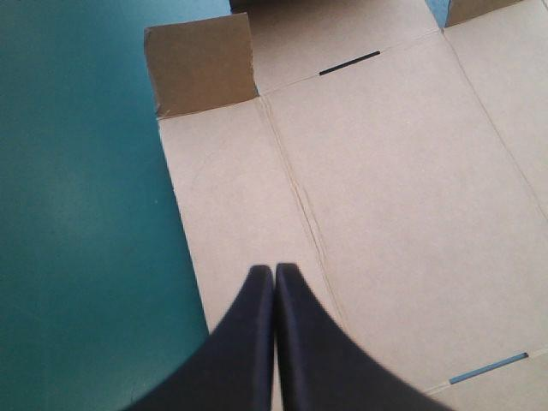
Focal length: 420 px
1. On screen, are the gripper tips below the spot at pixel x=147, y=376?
No.
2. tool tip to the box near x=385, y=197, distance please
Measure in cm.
Approx. 25.2 centimetres.
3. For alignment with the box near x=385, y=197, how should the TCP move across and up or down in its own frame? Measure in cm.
Right: 9.6 centimetres and down: 6.3 centimetres.
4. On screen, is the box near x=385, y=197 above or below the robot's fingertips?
Above.
